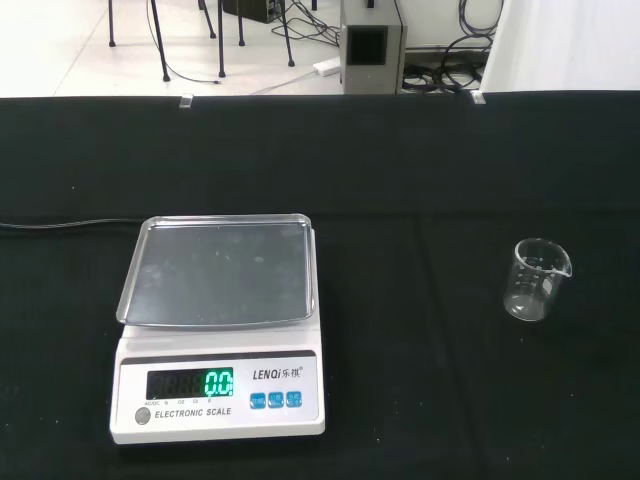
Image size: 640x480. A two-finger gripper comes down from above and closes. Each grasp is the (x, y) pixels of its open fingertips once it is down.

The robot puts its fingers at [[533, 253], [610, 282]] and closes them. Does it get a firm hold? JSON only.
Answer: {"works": false, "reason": "slips"}

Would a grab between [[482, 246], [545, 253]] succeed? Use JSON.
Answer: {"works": false, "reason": "slips"}

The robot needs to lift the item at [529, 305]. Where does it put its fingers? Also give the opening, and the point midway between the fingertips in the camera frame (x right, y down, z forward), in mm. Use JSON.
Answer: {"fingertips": [[499, 263], [577, 288]], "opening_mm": 81, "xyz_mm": [229, 37, 656]}

